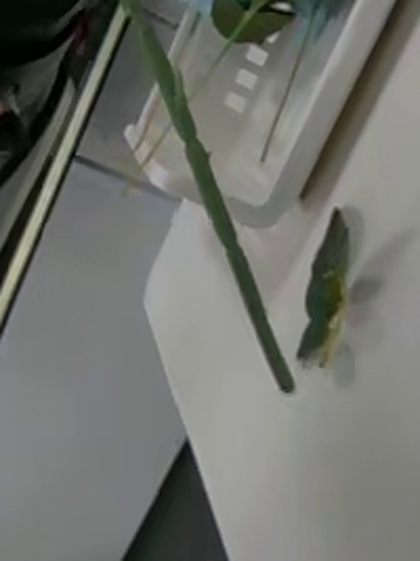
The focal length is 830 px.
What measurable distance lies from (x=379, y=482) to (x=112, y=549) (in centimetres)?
283.6

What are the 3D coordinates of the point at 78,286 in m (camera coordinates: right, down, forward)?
(-0.421, 0.025, 2.721)

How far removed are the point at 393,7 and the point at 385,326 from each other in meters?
0.305

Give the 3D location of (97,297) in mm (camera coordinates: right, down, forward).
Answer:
(-364, 60, 2748)

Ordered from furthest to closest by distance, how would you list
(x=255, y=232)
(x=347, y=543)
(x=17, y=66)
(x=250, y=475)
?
(x=255, y=232)
(x=250, y=475)
(x=347, y=543)
(x=17, y=66)

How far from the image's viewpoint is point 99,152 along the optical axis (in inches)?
97.47

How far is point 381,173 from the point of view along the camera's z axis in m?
0.578

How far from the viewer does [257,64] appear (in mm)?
872

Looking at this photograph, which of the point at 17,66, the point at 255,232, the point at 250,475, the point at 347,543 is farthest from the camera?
the point at 255,232

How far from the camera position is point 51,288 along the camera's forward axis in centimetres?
270.0

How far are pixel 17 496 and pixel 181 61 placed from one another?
2.366m

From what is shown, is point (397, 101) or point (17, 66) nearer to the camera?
point (17, 66)

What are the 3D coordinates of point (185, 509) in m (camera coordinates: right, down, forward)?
(-0.082, 0.783, 2.773)

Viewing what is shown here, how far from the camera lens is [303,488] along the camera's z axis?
50.7 cm

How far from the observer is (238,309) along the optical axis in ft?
2.425

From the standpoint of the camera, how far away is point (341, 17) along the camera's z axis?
29.01 inches

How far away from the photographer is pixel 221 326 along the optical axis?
2.510ft

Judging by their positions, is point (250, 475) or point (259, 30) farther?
point (259, 30)

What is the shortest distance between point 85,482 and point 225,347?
2.371m

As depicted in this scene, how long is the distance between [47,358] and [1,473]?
46.1 centimetres

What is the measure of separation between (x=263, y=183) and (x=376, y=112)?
0.172 meters

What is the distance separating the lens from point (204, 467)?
67.5 centimetres
